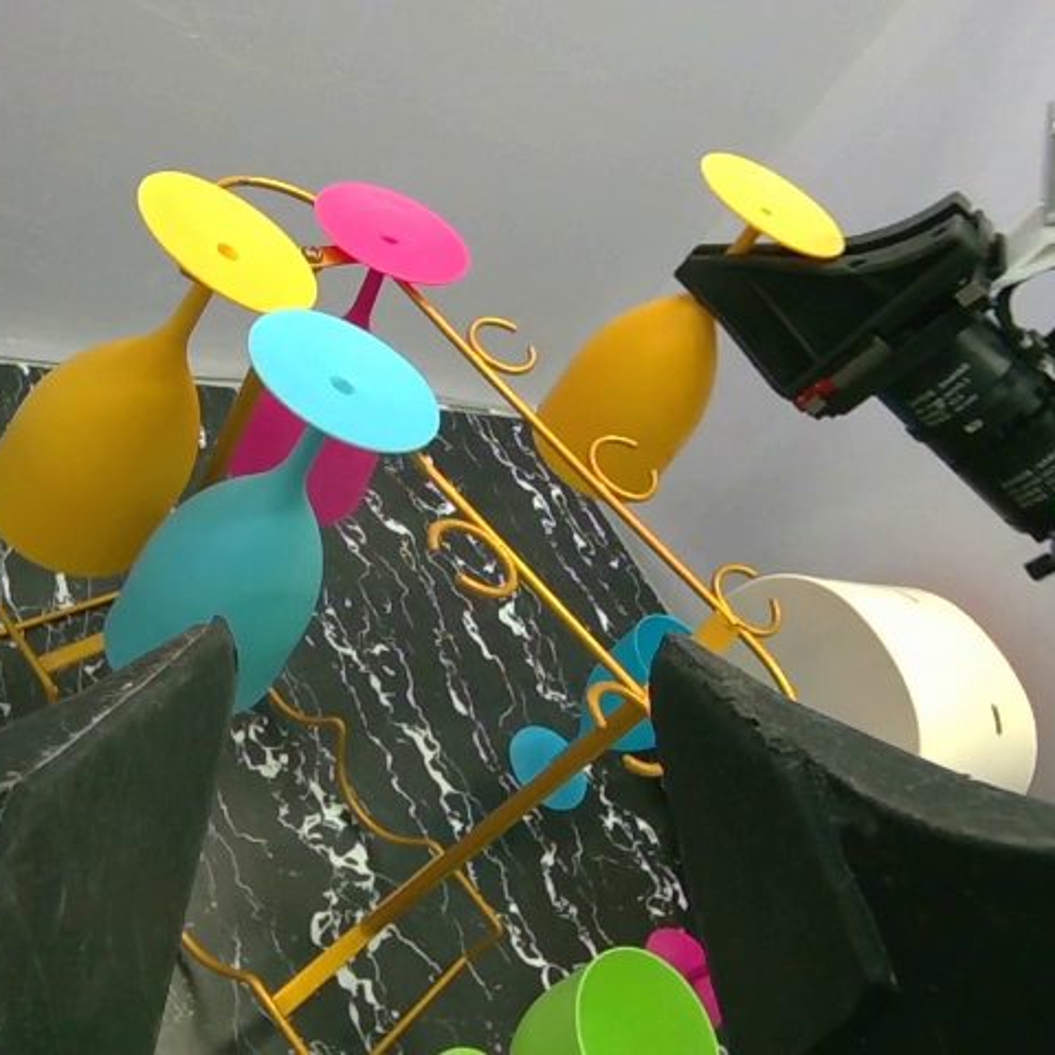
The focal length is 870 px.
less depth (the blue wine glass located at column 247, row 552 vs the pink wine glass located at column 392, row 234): the blue wine glass
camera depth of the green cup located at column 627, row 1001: 43 centimeters
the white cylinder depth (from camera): 60 centimeters
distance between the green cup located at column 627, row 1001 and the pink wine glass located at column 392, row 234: 40 centimeters
